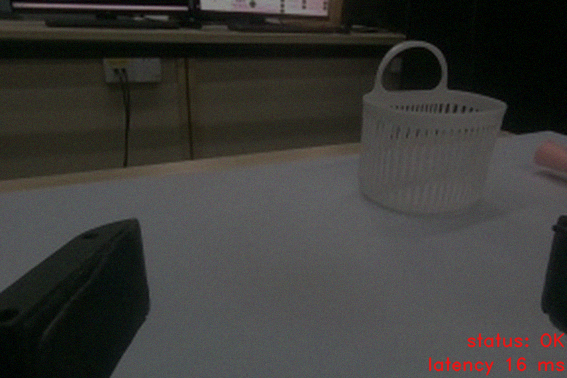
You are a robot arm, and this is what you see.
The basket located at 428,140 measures 12 centimetres across.
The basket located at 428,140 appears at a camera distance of 35 centimetres.
